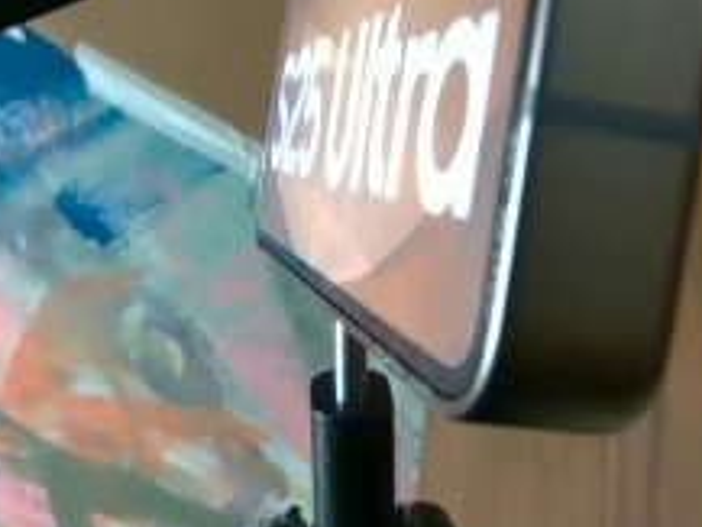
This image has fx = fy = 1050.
Which is more close to camera, the surface at 234,502 or the surface at 376,63?
Answer: Comparing the surface at 234,502 and the surface at 376,63, the smaller distance from the camera belongs to the surface at 376,63.
How far do you reckon the surface at 376,63 is from the surface at 69,425?
Answer: The distance of the surface at 376,63 from the surface at 69,425 is about 101.5 centimetres.
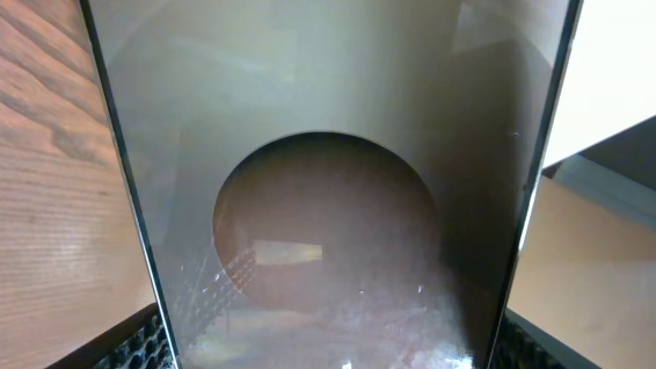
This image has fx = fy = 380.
Which is more close to camera, the surface at 143,284 or the surface at 340,286?
Answer: Comparing the surface at 143,284 and the surface at 340,286, the smaller distance from the camera belongs to the surface at 340,286.
How far do you reckon the surface at 340,286 is from the surface at 617,167?
Answer: The distance of the surface at 340,286 from the surface at 617,167 is about 102.5 centimetres.
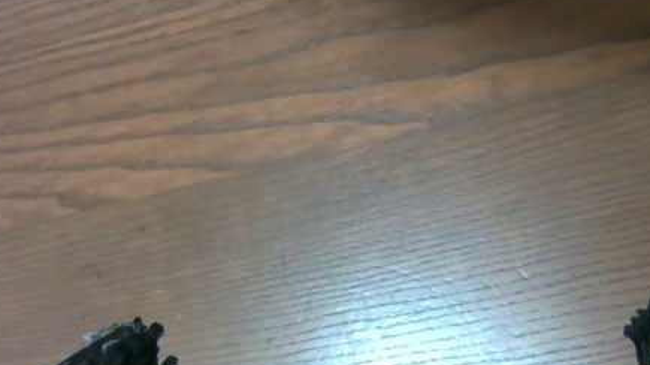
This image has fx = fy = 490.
How far do you reckon the surface at 308,135 is from the surface at 339,337?
Answer: The distance of the surface at 308,135 from the surface at 339,337 is about 10.5 centimetres.
